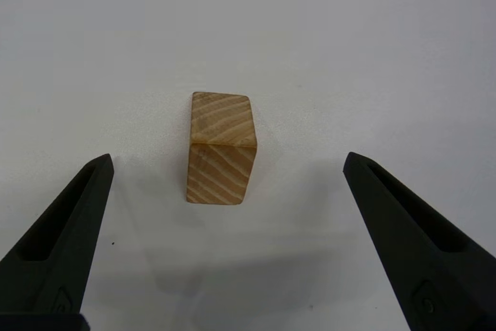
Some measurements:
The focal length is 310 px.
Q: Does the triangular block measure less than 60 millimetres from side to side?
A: yes
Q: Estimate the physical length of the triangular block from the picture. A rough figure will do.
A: approx. 47 millimetres
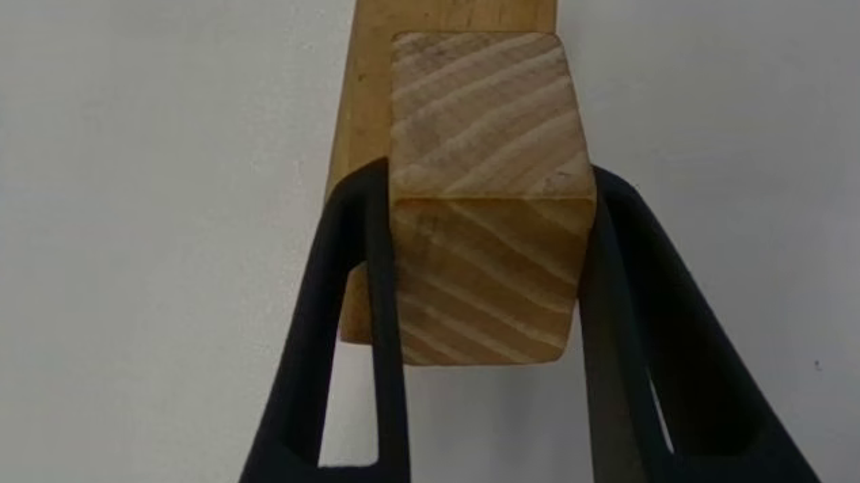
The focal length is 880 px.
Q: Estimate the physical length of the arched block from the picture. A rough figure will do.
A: approx. 46 millimetres
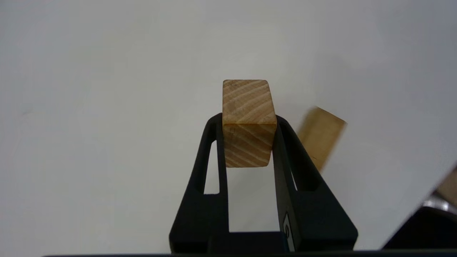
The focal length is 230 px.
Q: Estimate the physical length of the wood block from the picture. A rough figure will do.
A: approx. 47 millimetres
